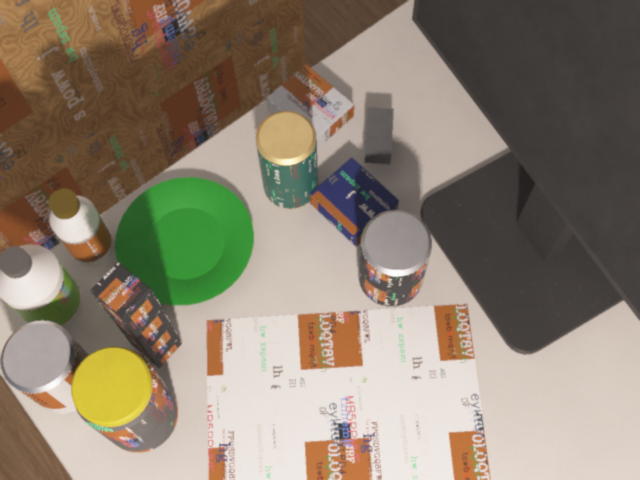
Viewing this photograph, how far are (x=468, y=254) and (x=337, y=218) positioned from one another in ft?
0.513

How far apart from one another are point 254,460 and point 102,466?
162 mm

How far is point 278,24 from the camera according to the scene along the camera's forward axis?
167.1 centimetres

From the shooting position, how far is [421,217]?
1.039 m

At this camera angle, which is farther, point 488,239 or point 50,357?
point 488,239

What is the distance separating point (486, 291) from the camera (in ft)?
3.278

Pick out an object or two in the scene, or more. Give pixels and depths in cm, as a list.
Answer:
- bottle (80,228): 94.3 cm
- box (137,314): 83.1 cm

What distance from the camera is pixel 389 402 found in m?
0.962

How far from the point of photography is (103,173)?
1655mm

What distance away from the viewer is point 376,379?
97.2 centimetres

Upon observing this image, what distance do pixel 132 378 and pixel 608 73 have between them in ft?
1.629

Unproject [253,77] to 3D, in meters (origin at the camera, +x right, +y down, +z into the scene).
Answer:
(-0.132, -0.323, 1.757)

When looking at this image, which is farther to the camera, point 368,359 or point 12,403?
point 12,403

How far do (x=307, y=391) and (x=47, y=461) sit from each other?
98.3cm

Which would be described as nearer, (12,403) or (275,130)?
(275,130)

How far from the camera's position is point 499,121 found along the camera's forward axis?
913 millimetres

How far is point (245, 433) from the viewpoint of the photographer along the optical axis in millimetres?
951

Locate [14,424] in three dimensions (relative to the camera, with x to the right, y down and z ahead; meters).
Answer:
(-0.616, 0.372, 1.780)
